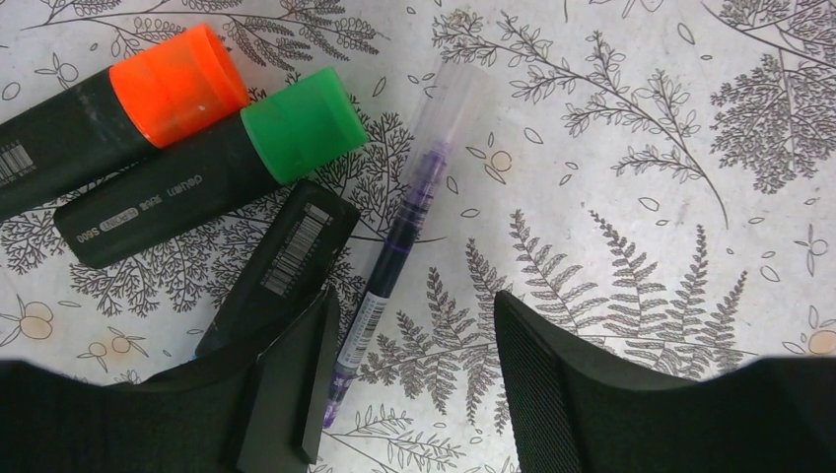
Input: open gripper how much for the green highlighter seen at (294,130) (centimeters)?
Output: 2.5 centimeters
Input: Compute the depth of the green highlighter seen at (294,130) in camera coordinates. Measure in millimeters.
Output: 130 millimeters
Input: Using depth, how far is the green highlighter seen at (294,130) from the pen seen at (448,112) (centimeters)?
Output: 5.2 centimeters
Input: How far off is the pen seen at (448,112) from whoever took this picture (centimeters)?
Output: 14.7 centimeters
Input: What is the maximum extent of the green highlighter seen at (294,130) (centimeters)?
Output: 10.4 centimeters
